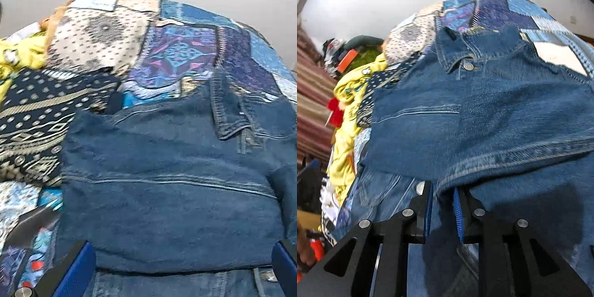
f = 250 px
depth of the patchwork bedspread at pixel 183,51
Depth: 56.4 cm.
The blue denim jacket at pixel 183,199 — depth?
25.4 cm from the camera.
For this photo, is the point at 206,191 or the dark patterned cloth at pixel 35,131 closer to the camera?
Looks like the point at 206,191.
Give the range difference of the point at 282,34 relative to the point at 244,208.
The point at 282,34 is farther by 115.5 cm.
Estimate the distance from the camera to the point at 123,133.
About 33.2 cm from the camera.
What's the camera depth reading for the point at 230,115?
34.7 cm from the camera.
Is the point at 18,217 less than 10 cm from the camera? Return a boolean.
false
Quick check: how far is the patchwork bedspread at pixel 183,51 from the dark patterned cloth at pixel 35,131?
Around 39.3 cm.
